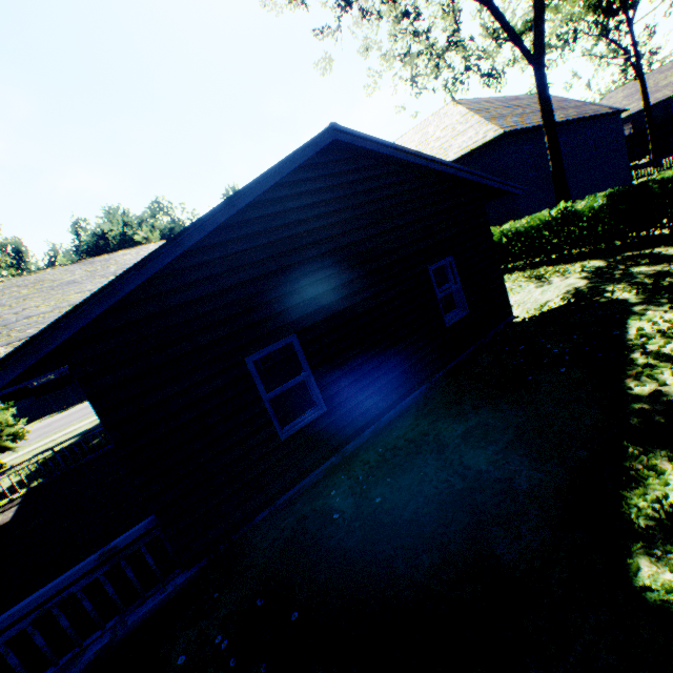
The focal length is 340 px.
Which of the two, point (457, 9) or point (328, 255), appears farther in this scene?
point (457, 9)

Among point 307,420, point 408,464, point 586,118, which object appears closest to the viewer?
point 408,464

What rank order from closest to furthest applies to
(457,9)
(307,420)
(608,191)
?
(307,420) < (608,191) < (457,9)

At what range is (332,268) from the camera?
6613 mm

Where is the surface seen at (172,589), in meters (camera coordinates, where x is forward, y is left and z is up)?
(4.77, 2.32, -3.58)

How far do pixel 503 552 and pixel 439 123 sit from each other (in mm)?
26768

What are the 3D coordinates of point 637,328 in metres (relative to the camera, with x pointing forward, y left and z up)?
(5.95, -5.32, 0.14)

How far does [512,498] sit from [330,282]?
14.9 feet

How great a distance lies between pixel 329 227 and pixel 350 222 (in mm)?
557

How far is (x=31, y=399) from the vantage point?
138 feet

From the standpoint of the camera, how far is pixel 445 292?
8.52 m

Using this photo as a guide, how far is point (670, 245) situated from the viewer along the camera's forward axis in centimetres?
980

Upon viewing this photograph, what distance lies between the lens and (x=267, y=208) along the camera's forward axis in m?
5.88

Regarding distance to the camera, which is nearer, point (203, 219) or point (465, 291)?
point (203, 219)

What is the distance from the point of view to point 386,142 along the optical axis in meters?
6.70

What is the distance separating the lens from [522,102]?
25953mm

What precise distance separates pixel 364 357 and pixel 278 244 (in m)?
2.81

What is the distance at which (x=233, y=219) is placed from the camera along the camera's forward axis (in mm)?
5539

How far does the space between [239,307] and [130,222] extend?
63.2 metres

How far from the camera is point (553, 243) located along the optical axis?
12930 millimetres

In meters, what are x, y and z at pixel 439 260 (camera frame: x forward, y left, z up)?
(8.43, -2.57, 1.91)

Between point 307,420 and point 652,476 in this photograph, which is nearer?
point 652,476

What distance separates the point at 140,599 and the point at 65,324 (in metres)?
3.95
